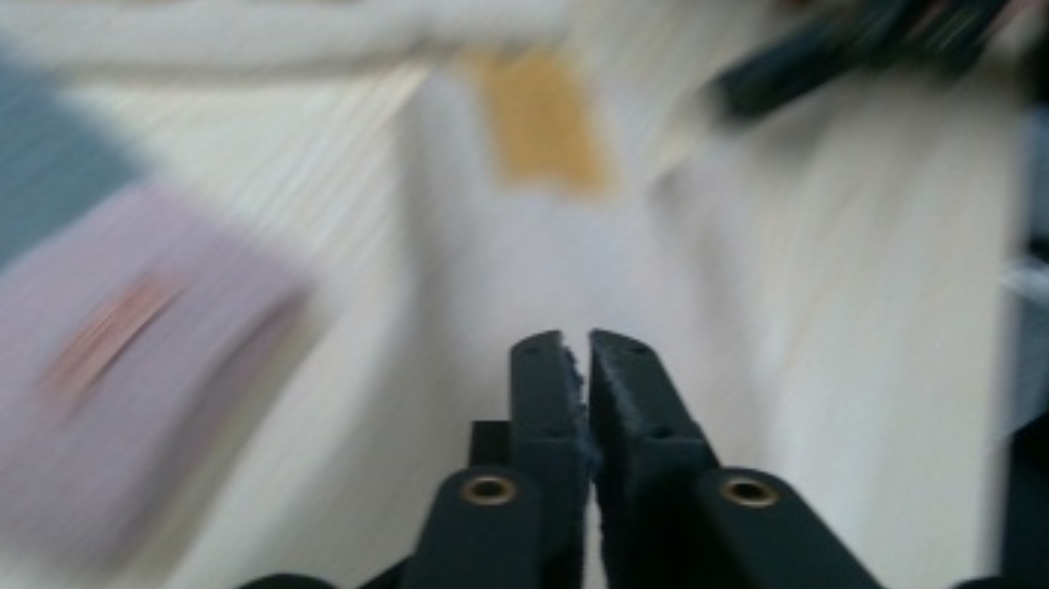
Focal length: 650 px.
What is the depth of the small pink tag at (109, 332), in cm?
13.4
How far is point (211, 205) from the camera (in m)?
0.17
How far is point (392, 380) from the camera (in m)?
0.16
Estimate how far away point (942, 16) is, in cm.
19.8
